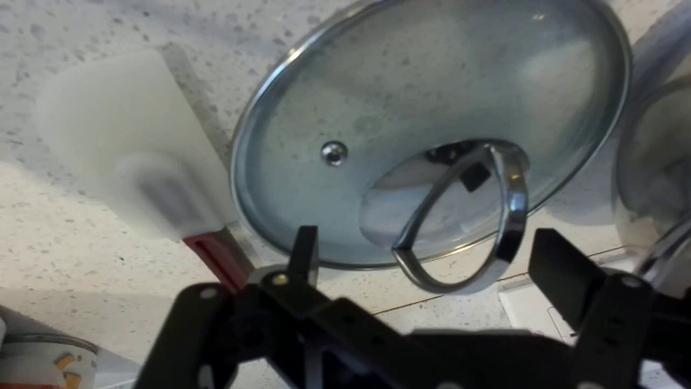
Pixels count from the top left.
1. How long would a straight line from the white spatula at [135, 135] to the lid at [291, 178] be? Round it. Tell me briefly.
Looks like 6 centimeters.
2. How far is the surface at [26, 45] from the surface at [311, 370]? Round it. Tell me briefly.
Estimated: 12 centimeters.
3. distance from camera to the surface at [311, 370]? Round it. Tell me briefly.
Somewhere near 10 centimeters.
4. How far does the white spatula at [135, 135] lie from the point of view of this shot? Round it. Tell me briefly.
Somewhere near 14 centimeters.
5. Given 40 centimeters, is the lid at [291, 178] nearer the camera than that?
Yes
